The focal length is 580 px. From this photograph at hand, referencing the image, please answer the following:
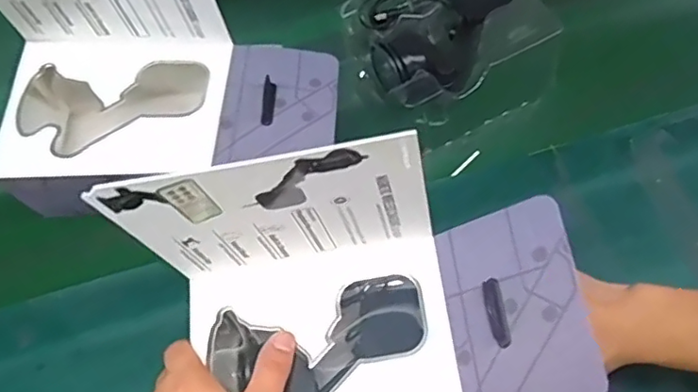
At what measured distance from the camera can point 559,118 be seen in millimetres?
651

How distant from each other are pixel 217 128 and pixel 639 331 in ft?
1.312

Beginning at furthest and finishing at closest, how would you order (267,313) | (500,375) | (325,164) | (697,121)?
(697,121)
(267,313)
(500,375)
(325,164)

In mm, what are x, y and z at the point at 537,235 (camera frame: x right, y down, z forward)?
(135, 28, 401)

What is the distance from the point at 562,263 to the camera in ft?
1.260

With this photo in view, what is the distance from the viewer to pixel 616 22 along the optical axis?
769mm

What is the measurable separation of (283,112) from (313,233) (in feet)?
0.555

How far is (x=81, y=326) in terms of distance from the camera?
22.62 inches

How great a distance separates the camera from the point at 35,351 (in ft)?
1.851

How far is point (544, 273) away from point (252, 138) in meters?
0.289

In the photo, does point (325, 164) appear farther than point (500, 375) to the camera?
No

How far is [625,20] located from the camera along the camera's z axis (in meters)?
0.759

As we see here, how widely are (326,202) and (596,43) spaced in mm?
591

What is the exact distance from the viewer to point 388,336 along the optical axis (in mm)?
445

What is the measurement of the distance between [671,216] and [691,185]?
1.91 inches

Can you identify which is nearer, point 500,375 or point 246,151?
point 500,375

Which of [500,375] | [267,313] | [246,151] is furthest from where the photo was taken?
[246,151]

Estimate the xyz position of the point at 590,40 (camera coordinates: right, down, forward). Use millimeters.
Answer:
(345, -222, 806)

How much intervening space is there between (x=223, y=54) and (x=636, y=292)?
17.18 inches

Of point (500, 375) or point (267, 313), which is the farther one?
point (267, 313)

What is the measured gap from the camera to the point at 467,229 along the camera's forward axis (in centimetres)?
43.9

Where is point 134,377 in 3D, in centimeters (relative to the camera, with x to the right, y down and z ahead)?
(-19.0, 16.5, 54.9)

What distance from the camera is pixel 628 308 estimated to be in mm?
419
